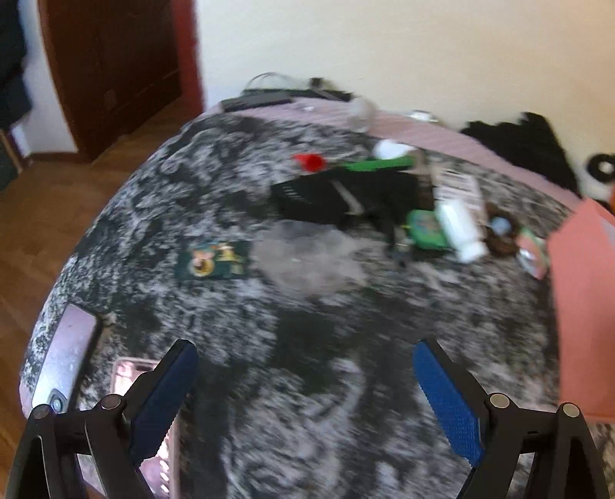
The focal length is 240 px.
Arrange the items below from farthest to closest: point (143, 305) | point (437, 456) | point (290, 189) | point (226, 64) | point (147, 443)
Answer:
point (226, 64), point (290, 189), point (143, 305), point (437, 456), point (147, 443)

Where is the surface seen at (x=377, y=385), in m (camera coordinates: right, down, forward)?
(0.069, 0.120, 0.214)

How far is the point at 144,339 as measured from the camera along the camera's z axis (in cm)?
22.2

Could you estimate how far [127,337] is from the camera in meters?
0.220

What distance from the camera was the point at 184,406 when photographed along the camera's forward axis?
18.9cm

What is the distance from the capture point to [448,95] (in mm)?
494

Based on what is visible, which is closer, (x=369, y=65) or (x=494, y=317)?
(x=494, y=317)

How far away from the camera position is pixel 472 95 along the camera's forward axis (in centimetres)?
46.4

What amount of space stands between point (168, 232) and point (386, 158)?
338mm

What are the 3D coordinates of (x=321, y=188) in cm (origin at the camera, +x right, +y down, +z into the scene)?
(2.3, -8.9, 32.9)

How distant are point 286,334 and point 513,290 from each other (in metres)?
0.329

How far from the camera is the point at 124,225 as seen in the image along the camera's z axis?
310 millimetres

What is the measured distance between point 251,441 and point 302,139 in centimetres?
43.7

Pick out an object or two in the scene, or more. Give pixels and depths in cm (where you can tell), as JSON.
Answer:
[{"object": "white bottle", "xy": [459, 227], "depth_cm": 28.9}, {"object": "mottled bedspread", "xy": [308, 346], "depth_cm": 23.4}, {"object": "dark card", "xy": [213, 259], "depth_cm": 28.4}, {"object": "clear plastic tray", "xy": [308, 257]}, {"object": "green round case", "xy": [425, 227], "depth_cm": 30.4}, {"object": "black glove", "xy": [338, 200], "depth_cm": 32.5}]

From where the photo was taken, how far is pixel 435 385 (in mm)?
82

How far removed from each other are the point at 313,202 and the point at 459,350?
247 mm

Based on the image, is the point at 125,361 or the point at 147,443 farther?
the point at 125,361

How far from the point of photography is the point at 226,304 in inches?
9.98
